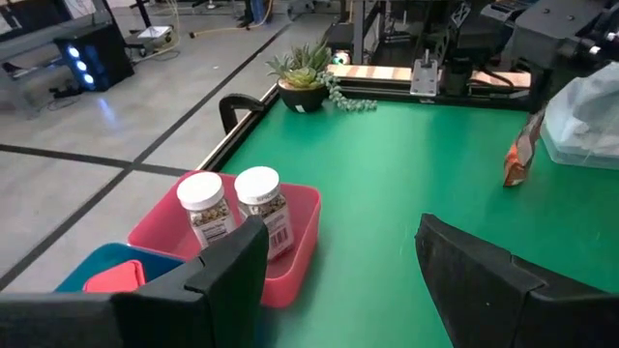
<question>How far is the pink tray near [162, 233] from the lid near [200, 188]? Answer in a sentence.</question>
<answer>Measured in 3D, the distance from the pink tray near [162, 233] to the lid near [200, 188] is 9.1 cm.</answer>
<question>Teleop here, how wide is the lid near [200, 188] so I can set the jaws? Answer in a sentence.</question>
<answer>The width across the lid near [200, 188] works out to 4.6 cm.</answer>
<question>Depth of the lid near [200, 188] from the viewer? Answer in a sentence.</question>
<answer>Along the camera's viewing axis, the lid near [200, 188] is 33.0 cm out.</answer>
